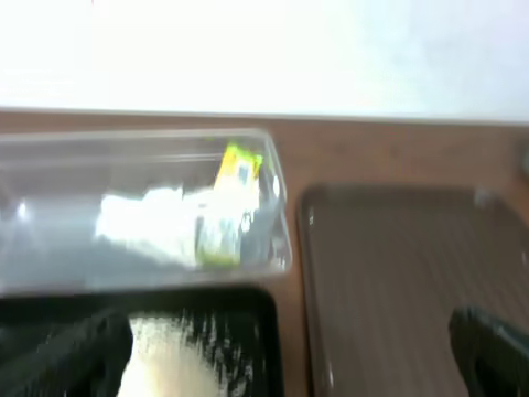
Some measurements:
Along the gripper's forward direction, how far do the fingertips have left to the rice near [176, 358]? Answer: Around 15.2 centimetres forward.
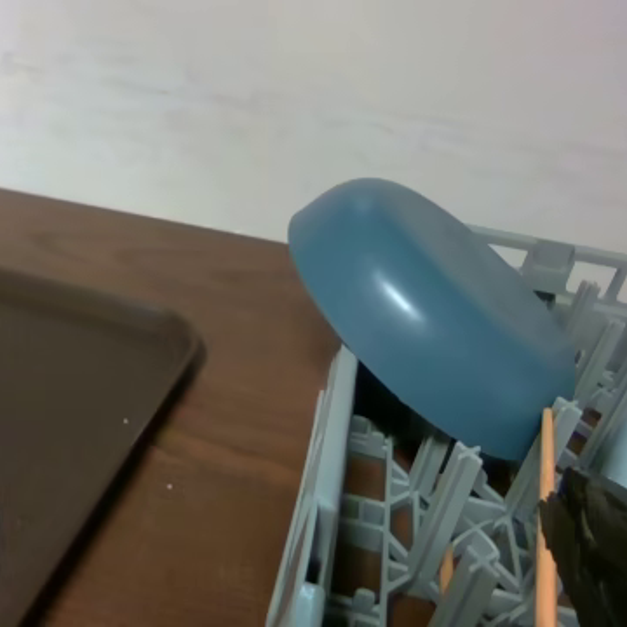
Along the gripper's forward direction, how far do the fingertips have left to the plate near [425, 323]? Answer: Around 16.9 centimetres forward.
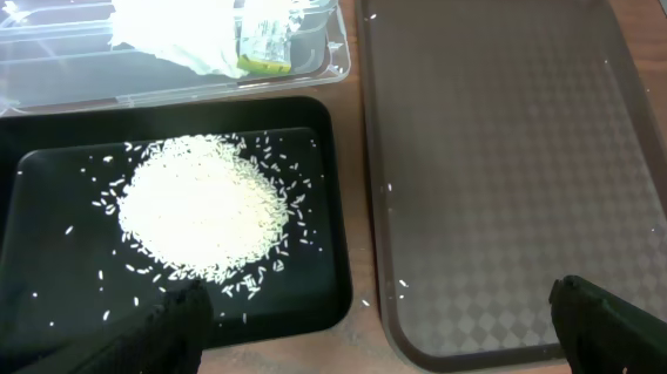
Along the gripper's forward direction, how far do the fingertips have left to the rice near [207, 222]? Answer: Around 19.0 centimetres forward.
